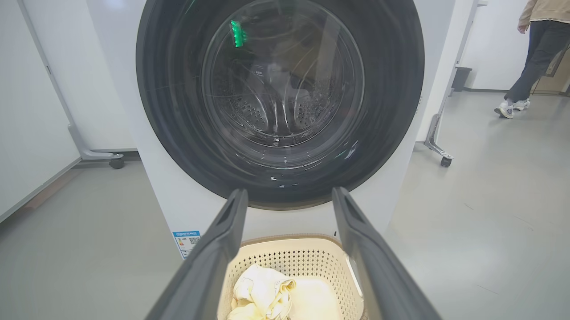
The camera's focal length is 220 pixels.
| the spot at pixel 483,120 z-depth | 184.3 centimetres. |
| excess range of the spot at pixel 352,113 relative to the spot at pixel 403,287 | 39.0 centimetres. |
| range to the spot at pixel 63,190 | 95.4 centimetres. |
| farther object (the spot at pixel 365,123 | the spot at pixel 481,85) | The spot at pixel 481,85. |
| measured distance the spot at pixel 481,85 to the spot at pixel 483,120 | 144.4 centimetres. |
| depth to the spot at pixel 128,66 | 35.4 centimetres. |
